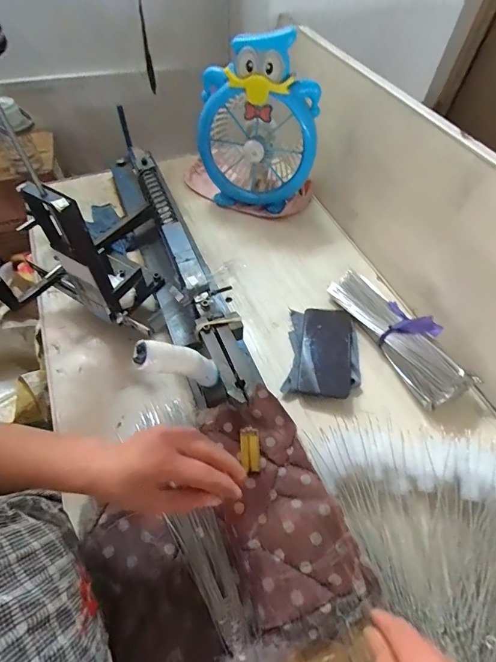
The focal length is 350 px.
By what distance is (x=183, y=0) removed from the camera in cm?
74.7

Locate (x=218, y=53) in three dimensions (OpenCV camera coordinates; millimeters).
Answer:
(-84, -781, 999)

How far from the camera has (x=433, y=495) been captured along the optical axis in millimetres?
448

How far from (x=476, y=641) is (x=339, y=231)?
656 mm

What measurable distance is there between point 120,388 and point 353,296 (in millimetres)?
417

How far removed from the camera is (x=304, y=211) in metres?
0.785

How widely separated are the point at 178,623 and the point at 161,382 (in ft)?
0.970

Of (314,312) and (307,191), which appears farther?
(307,191)

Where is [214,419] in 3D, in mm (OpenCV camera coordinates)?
(-44, 115, 462)

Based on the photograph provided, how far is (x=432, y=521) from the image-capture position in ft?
1.439

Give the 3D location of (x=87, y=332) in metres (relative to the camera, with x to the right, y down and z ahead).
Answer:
(-0.267, 0.003, 0.591)

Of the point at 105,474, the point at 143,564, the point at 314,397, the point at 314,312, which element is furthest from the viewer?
the point at 314,312

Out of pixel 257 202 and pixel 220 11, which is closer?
pixel 257 202

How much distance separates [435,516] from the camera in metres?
0.440

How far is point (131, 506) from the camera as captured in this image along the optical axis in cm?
31.6

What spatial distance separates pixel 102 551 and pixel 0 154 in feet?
4.046

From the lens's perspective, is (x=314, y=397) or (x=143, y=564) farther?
(x=314, y=397)

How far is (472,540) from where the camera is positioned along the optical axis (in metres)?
0.416

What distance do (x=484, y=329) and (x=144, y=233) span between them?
0.606 metres

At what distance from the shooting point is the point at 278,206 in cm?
76.4

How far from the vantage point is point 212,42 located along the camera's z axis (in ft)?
3.106

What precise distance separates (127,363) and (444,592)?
51.1 centimetres

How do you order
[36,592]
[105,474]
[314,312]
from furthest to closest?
[314,312] > [105,474] > [36,592]
